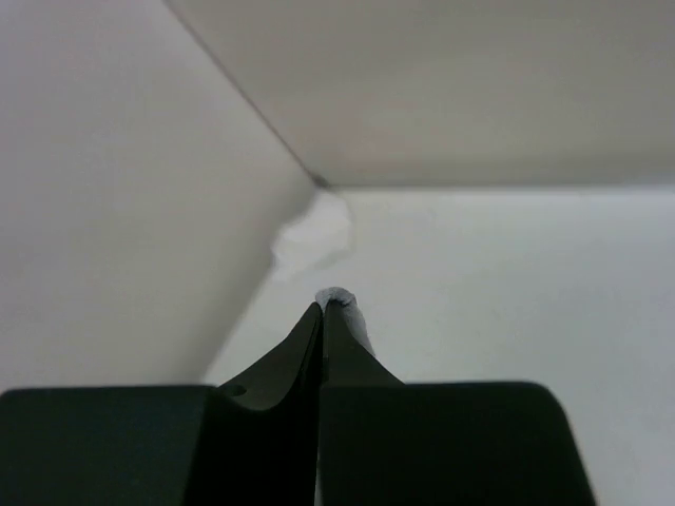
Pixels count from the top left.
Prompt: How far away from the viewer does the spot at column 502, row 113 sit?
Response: 21.4 in.

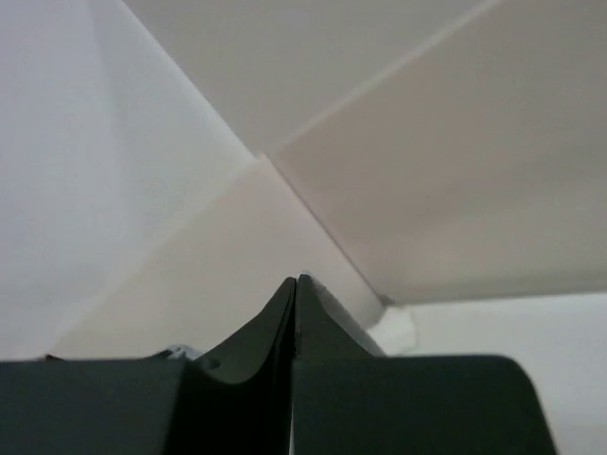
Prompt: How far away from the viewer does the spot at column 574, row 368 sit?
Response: 25.2 in.

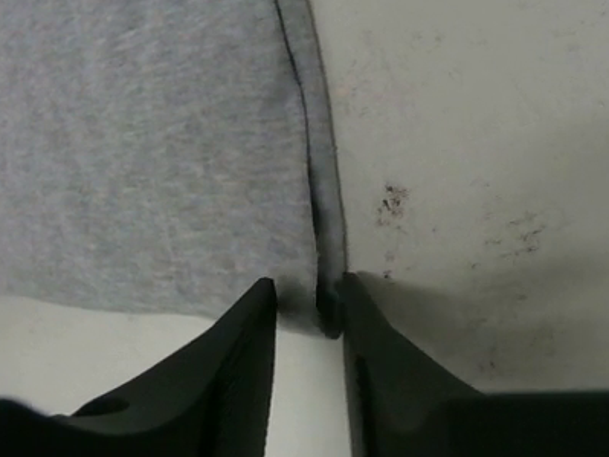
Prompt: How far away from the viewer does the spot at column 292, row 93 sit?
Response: 5.7 in.

